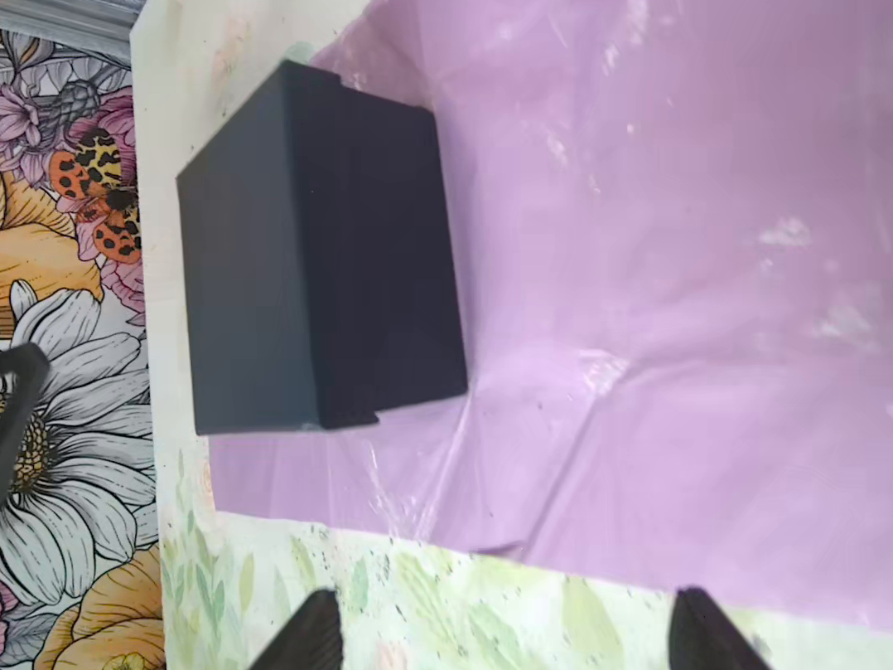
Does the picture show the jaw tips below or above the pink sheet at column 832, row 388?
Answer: below
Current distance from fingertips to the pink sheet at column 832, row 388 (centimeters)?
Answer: 10.9
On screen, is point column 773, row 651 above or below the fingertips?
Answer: below
